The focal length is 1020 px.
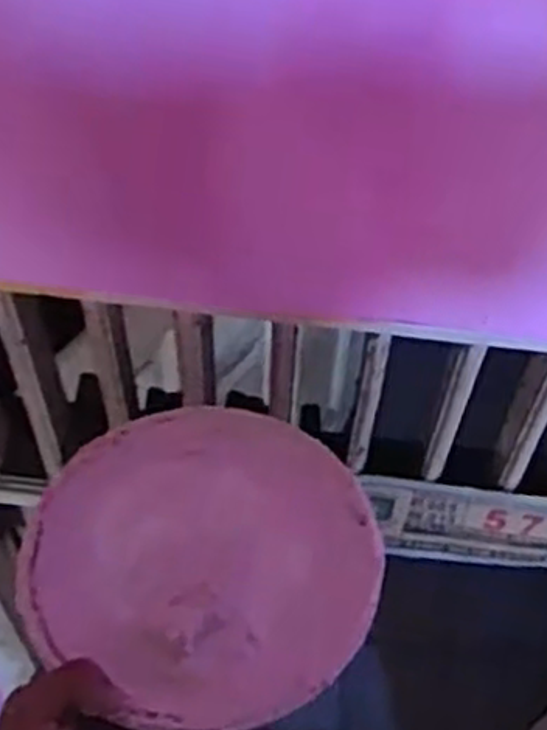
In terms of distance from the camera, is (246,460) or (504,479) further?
(504,479)

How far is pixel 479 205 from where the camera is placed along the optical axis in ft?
1.823

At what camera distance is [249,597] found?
0.522m

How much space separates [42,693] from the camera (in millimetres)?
469

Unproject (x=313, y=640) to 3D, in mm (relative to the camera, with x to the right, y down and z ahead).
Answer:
(20, 137, 509)

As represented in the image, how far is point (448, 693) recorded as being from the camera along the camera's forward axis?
2510 millimetres

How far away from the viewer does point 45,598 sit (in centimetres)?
52.0

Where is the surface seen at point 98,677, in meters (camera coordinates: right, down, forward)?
(-0.080, 0.144, 0.474)

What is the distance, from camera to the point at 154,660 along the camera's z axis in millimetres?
491

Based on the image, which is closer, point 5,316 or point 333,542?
point 333,542

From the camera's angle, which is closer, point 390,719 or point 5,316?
point 5,316

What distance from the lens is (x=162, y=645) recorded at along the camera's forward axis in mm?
494

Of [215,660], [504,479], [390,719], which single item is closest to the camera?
[215,660]

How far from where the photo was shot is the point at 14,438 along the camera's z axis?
1.013 meters

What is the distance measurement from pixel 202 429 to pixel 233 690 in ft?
0.489

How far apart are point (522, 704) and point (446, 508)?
5.618 ft

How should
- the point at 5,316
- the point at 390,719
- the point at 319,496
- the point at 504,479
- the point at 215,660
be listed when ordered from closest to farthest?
1. the point at 215,660
2. the point at 319,496
3. the point at 5,316
4. the point at 504,479
5. the point at 390,719

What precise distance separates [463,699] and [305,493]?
213.4 cm

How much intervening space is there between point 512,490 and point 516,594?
5.511 ft

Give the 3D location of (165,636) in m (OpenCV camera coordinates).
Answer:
(-0.052, 0.131, 0.496)

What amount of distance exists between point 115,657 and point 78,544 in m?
0.066

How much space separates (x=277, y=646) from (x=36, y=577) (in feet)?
0.419

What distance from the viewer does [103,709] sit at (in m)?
0.472
